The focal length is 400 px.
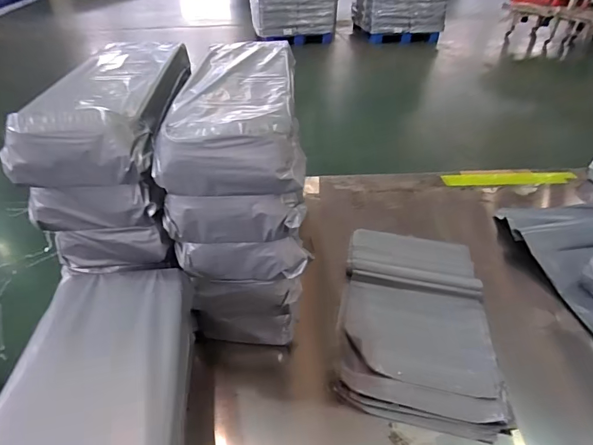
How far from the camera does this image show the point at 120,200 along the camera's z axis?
70.6cm

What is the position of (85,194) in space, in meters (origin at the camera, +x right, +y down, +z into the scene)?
(-0.378, -0.049, 0.693)

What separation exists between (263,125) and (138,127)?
0.746 feet

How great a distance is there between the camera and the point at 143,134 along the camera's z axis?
0.663 metres

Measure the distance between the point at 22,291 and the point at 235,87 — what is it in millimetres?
2080

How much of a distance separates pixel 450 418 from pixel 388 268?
0.406m

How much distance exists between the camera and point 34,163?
635 millimetres

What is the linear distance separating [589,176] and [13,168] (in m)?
1.857

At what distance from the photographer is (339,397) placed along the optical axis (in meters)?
0.816

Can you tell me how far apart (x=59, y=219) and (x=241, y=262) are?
0.348 meters

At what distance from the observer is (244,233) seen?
2.347ft

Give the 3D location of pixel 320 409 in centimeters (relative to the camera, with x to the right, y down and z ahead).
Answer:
(4.8, 38.6, 83.2)

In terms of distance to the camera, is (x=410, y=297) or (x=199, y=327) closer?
(x=199, y=327)

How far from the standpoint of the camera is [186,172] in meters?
0.626

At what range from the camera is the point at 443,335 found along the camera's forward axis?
3.186 ft

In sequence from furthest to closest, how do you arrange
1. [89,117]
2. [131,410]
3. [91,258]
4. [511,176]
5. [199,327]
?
1. [511,176]
2. [199,327]
3. [91,258]
4. [89,117]
5. [131,410]

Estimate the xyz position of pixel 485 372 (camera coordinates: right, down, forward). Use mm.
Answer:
(408, 327, 897)

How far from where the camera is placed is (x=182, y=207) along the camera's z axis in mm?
685

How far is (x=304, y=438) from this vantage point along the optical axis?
79.7cm

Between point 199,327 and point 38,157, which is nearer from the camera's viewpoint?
point 38,157

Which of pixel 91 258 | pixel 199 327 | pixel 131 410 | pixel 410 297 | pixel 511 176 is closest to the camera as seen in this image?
pixel 131 410

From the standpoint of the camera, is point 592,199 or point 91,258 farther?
point 592,199

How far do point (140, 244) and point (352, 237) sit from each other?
68.3cm
